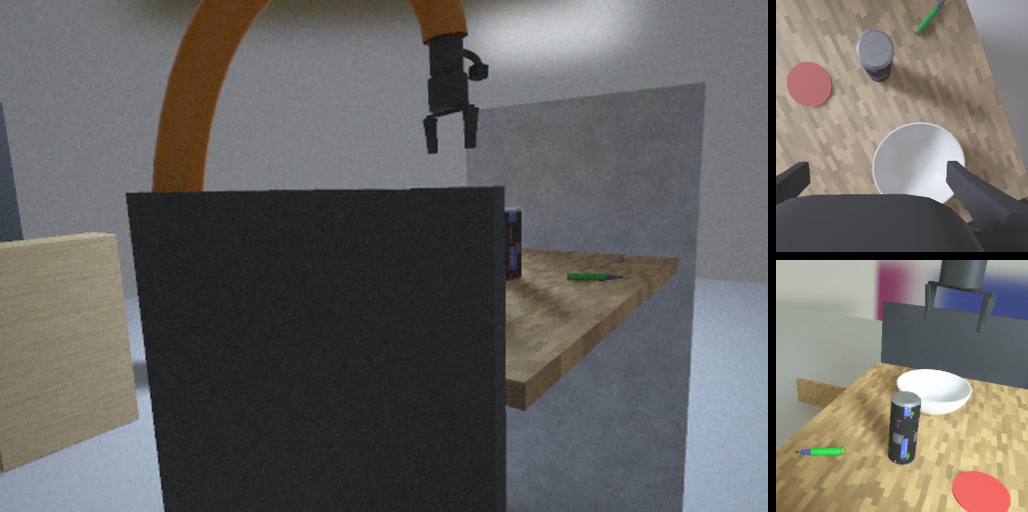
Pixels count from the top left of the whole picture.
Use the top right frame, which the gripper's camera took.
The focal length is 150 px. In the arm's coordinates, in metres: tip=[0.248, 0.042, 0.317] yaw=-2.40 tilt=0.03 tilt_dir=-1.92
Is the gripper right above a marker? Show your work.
Marker: at (928, 18)
Where the gripper would land: (883, 127)
Gap right in the image ≈ 0.096 m
Gap up in the image ≈ 0.228 m
Image right, in the arm's axes = (cos(yaw), sin(yaw)) = (cos(-2.40), sin(-2.40)) = (-0.737, -0.675)
Image up, in the arm's axes = (-sin(yaw), cos(yaw)) = (0.675, -0.737)
Move = gap right × image right + gap up × image up = 0.096 × (-0.737, -0.675) + 0.228 × (0.675, -0.737) = (0.083, -0.233) m
Target = tip + move = (0.248, 0.042) + (0.083, -0.233) = (0.331, -0.191) m
Length of the move = √(0.083² + (-0.233)²) = 0.247 m
Lined up (within 0.02 m)? 0.247 ≥ 0.02, so no
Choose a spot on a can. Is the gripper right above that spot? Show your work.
Can: at (876, 54)
Where the gripper would land: (883, 127)
Gap right in the image ≈ -0.006 m
Gap up in the image ≈ 0.121 m
Image right, in the arm's axes = (cos(yaw), sin(yaw)) = (cos(-2.40), sin(-2.40)) = (-0.737, -0.675)
Image up, in the arm's axes = (-sin(yaw), cos(yaw)) = (0.675, -0.737)
Move = gap right × image right + gap up × image up = -0.006 × (-0.737, -0.675) + 0.121 × (0.675, -0.737) = (0.086, -0.085) m
Target = tip + move = (0.248, 0.042) + (0.086, -0.085) = (0.334, -0.043) m
Length of the move = √(0.086² + (-0.085)²) = 0.121 m
Lined up (within 0.02 m)? 0.121 ≥ 0.02, so no
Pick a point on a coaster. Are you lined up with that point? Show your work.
Coaster: at (809, 84)
Where the gripper would land: (883, 127)
Gap right in the image ≈ -0.163 m
Gap up in the image ≈ 0.098 m
Image right, in the arm's axes = (cos(yaw), sin(yaw)) = (cos(-2.40), sin(-2.40)) = (-0.737, -0.675)
Image up, in the arm's axes = (-sin(yaw), cos(yaw)) = (0.675, -0.737)
Move = gap right × image right + gap up × image up = -0.163 × (-0.737, -0.675) + 0.098 × (0.675, -0.737) = (0.186, 0.038) m
Target = tip + move = (0.248, 0.042) + (0.186, 0.038) = (0.434, 0.080) m
Length of the move = √(0.186² + 0.038²) = 0.190 m
Lined up (within 0.02 m)? 0.190 ≥ 0.02, so no
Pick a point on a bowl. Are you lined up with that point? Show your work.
Bowl: at (916, 161)
Where the gripper would land: (883, 127)
Gap right in the image ≈ 0.079 m
Gap up in the image ≈ -0.085 m
Image right, in the arm's axes = (cos(yaw), sin(yaw)) = (cos(-2.40), sin(-2.40)) = (-0.737, -0.675)
Image up, in the arm's axes = (-sin(yaw), cos(yaw)) = (0.675, -0.737)
Move = gap right × image right + gap up × image up = 0.079 × (-0.737, -0.675) + (-0.085) × (0.675, -0.737) = (-0.116, 0.009) m
Target = tip + move = (0.248, 0.042) + (-0.116, 0.009) = (0.132, 0.051) m
Length of the move = √((-0.116)² + 0.009²) = 0.116 m
Lined up (within 0.02 m)? 0.116 ≥ 0.02, so no
